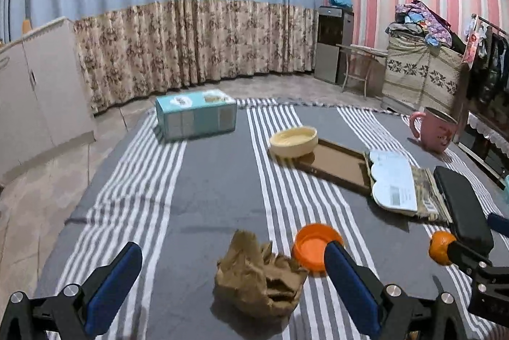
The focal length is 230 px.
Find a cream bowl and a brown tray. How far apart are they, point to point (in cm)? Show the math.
Cream bowl: pixel (294, 141), depth ≈ 27.1 cm
Brown tray: pixel (337, 164), depth ≈ 25.6 cm
Difference in the image plane ≈ 6.1 cm
Depth difference = 27.1 - 25.6 = 1.5 cm
Straight-line distance = √(difference in the image plane² + depth difference²) = √(6.1² + 1.5²) = 6.3 cm
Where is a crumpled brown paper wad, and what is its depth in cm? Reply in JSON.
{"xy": [261, 277], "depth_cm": 11.0}
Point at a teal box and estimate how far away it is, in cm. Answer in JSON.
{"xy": [196, 114], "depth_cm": 29.4}
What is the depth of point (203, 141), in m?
0.30
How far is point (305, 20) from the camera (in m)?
2.23
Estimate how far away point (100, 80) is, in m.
1.63
